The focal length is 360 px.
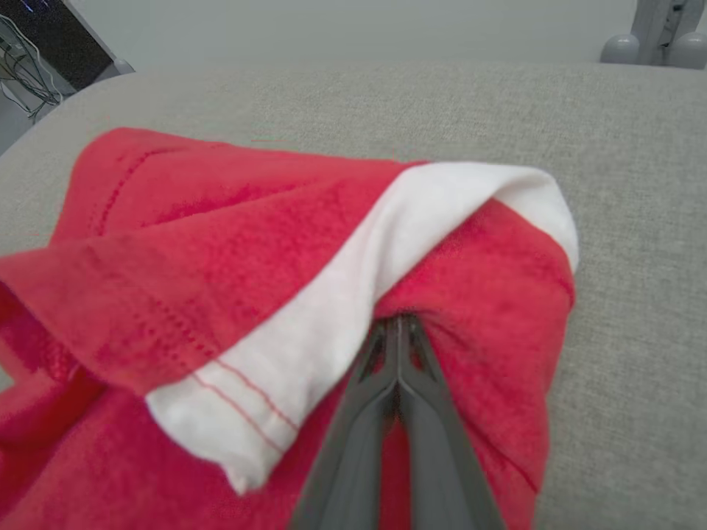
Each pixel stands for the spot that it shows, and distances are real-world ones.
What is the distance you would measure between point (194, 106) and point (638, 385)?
1.187 ft

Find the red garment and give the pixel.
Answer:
[201, 242]

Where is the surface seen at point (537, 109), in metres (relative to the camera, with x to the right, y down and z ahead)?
(0.102, -0.087, 0.197)

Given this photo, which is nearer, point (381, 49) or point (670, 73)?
point (670, 73)

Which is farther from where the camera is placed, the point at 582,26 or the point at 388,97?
the point at 582,26

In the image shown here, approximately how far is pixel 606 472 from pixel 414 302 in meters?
0.077

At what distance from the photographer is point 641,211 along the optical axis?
0.451 feet

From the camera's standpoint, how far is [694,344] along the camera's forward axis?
4.06 inches

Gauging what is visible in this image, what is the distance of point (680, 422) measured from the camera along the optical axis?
0.093 meters

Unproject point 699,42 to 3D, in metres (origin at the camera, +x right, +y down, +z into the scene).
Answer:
(0.379, -0.248, 0.363)

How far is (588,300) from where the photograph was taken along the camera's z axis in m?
0.124

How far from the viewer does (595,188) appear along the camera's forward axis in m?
0.151

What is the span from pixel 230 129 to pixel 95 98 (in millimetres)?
244

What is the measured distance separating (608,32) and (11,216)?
0.621m

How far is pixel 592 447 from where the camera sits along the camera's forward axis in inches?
3.87

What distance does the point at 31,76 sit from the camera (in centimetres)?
126.5

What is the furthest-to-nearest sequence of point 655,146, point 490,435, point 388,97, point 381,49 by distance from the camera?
point 381,49
point 388,97
point 655,146
point 490,435

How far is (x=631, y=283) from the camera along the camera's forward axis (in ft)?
0.399
